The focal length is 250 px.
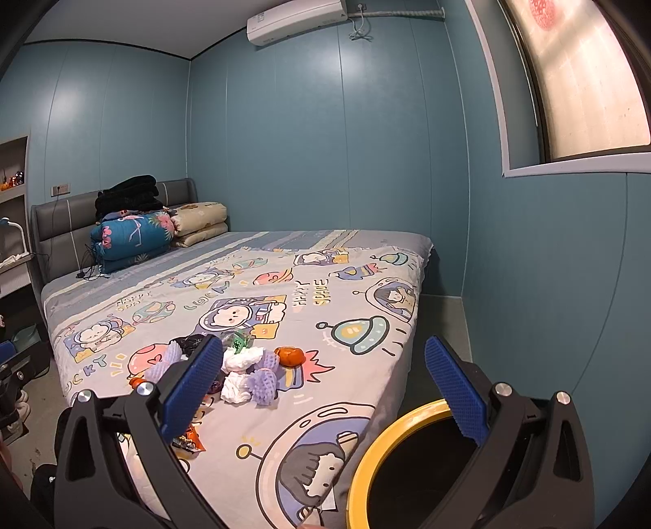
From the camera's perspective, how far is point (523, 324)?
0.51 m

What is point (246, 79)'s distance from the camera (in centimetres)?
178.7

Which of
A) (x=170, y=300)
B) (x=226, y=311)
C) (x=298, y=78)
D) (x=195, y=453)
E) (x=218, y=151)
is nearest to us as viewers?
(x=195, y=453)

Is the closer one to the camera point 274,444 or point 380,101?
point 274,444

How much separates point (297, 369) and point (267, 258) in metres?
0.87

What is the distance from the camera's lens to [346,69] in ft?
4.84

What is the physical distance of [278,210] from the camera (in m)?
2.05

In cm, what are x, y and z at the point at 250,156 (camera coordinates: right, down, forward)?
(-67.1, -95.9, 201.2)

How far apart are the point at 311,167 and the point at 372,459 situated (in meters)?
1.89

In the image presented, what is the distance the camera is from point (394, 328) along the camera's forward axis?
590 millimetres

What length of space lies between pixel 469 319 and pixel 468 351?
24.0 cm

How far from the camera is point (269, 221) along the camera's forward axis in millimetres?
2120

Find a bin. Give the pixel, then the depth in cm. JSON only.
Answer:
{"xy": [391, 444], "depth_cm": 21.9}

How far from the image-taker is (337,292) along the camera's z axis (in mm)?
784

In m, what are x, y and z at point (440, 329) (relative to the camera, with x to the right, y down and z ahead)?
(0.668, 0.377, 1.318)

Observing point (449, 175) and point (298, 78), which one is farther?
point (298, 78)

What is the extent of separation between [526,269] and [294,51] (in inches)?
89.24

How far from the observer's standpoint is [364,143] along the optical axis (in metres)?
1.62
